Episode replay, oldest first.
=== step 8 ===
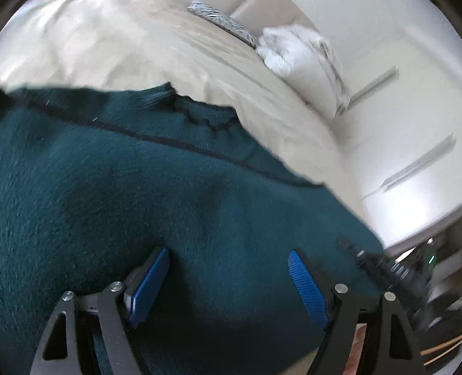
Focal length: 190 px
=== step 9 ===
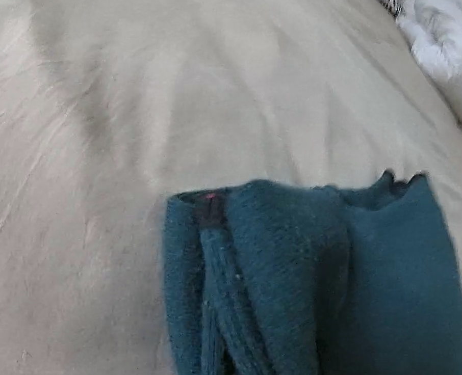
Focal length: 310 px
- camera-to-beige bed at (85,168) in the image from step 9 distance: 10.6 centimeters
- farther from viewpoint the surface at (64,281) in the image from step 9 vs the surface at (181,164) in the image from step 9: The surface at (181,164) in the image from step 9
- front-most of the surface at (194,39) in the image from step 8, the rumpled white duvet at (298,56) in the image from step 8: The surface at (194,39) in the image from step 8
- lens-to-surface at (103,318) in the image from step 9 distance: 8.9 centimeters
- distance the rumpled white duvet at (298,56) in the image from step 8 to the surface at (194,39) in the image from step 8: 65.7 centimeters
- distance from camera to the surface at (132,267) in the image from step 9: 10.2 centimeters
